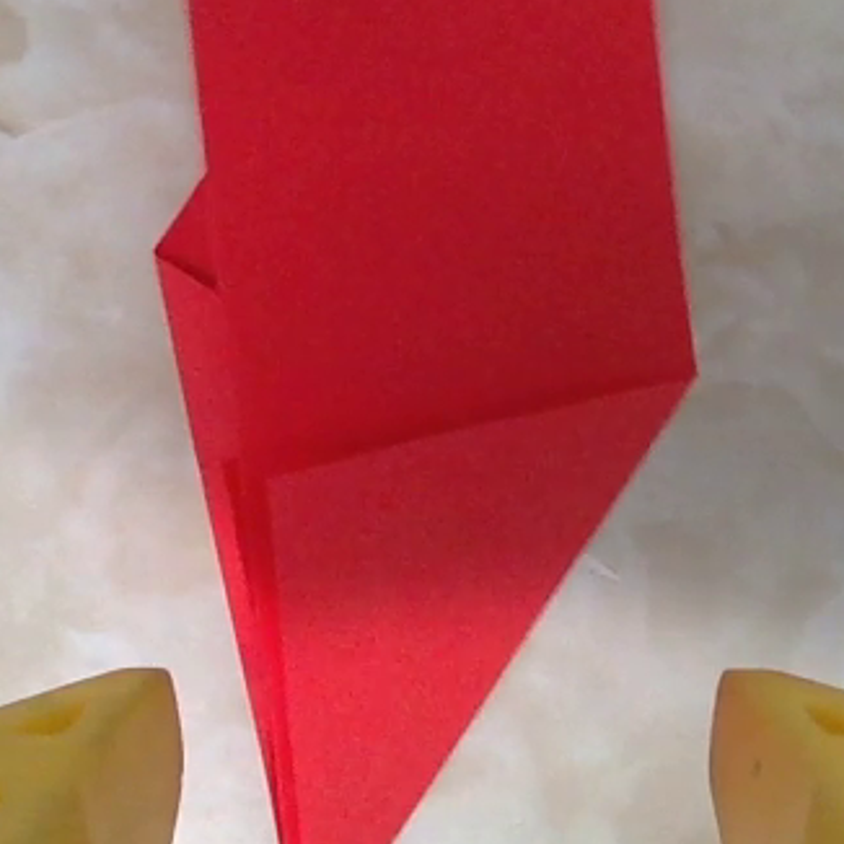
1. how far in front of the tool tip is the red paper @ (423, 280), along the approach
Around 0.102 meters to go.
2. To center the red paper @ (423, 280) on the gripper's axis, what sideways and vertical motion is required?
Approximately 0.004 meters to the left and 0.001 meters up.
